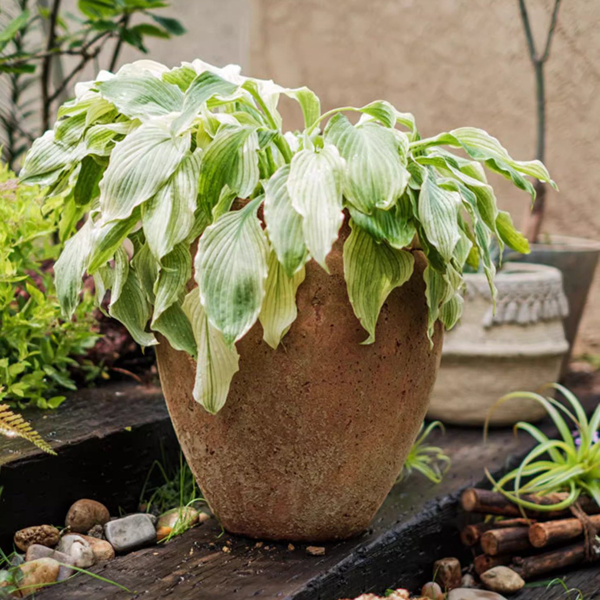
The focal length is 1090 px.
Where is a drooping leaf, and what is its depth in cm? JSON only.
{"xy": [233, 271], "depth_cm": 105.0}
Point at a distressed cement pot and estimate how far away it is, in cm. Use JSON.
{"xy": [310, 413], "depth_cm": 115.6}
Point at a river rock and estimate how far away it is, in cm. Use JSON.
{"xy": [130, 532], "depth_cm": 127.4}
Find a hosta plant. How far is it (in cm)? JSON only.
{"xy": [283, 214], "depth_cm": 104.6}
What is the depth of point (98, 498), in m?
1.337
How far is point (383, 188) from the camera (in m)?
1.061
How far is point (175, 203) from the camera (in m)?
1.094
